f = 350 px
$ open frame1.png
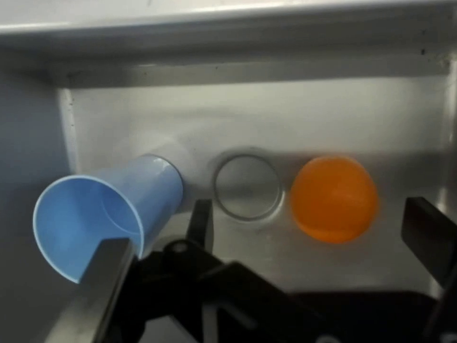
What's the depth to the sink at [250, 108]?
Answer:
184 millimeters
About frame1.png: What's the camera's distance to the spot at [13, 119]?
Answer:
182 millimeters
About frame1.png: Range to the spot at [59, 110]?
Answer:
208 millimeters
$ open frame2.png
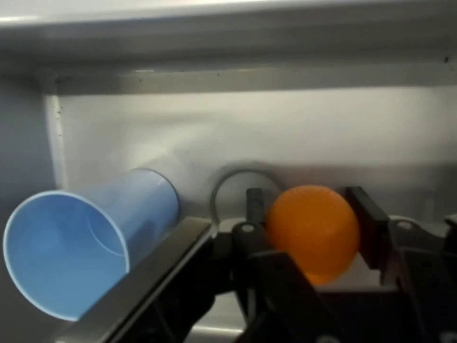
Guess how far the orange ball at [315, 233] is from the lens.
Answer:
135 millimeters
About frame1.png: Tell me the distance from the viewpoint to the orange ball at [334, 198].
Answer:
145 millimeters
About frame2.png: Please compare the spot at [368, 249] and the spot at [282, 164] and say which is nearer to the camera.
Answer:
the spot at [368, 249]
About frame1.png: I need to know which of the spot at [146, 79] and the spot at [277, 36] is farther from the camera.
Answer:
the spot at [146, 79]
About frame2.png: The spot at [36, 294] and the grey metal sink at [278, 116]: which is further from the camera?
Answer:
the grey metal sink at [278, 116]
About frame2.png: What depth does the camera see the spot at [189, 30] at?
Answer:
118 millimeters
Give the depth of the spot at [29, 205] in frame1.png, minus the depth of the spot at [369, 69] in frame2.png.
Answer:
42 millimeters
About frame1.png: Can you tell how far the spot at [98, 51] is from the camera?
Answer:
168 millimeters
